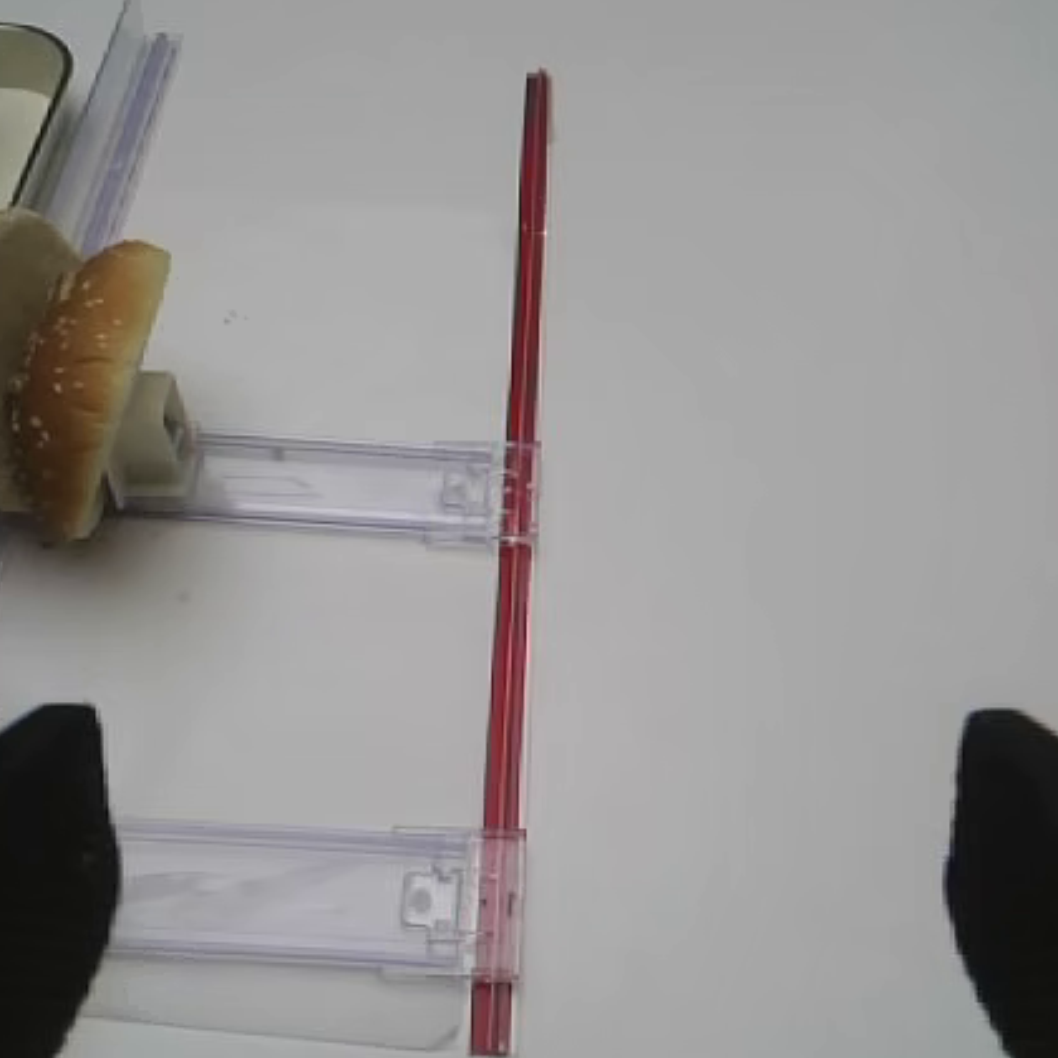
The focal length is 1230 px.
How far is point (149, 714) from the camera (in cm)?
35.8
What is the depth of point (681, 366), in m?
0.45
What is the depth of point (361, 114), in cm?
52.2
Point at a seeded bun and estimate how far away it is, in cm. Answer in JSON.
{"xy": [76, 381], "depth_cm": 32.7}
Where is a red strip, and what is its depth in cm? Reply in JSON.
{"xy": [507, 721], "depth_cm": 36.3}
